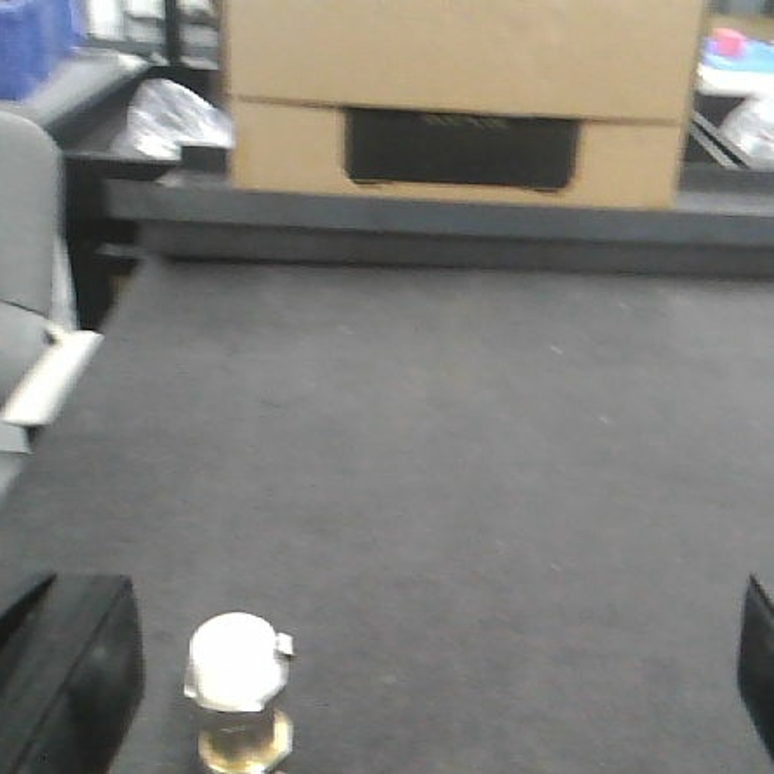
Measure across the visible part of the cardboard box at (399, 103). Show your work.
Actual size ≈ 46.3 cm
Edges: (230, 103), (691, 103)
Size in pixels = 691 - 230 = 461 px
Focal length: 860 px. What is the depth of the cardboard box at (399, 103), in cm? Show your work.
Distance = focal length · actual size / size in pixels = 860 · 46.3 / 461 = 86.4 cm
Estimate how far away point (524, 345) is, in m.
0.794
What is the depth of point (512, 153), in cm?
88.2
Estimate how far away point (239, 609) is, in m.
0.503
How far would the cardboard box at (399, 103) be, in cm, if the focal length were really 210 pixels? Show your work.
Distance = focal length · actual size / size in pixels = 210 · 46.3 / 461 = 21.1 cm
